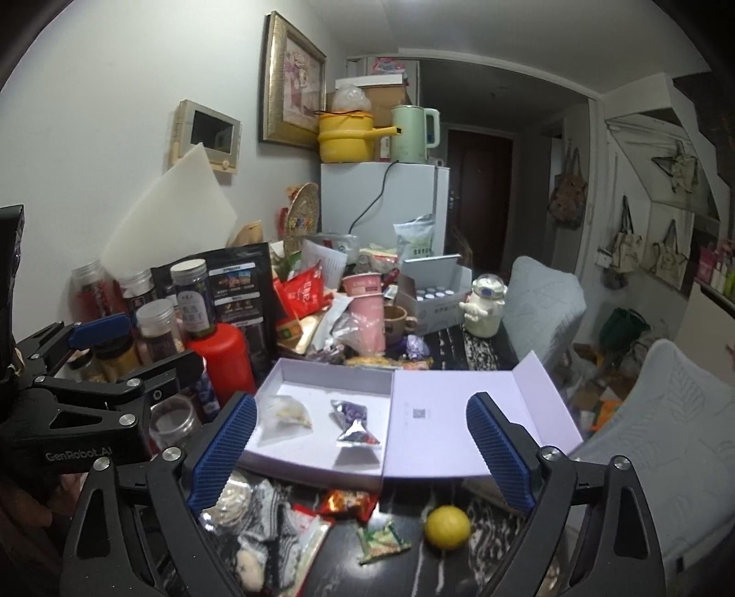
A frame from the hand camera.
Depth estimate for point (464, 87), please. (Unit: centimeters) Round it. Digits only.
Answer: 171
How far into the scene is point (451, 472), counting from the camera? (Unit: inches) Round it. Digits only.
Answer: 12
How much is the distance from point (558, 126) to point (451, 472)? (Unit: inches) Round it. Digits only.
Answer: 117
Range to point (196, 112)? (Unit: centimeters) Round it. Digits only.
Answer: 43
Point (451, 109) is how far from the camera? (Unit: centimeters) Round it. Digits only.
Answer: 247
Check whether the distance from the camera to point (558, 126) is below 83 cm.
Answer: no
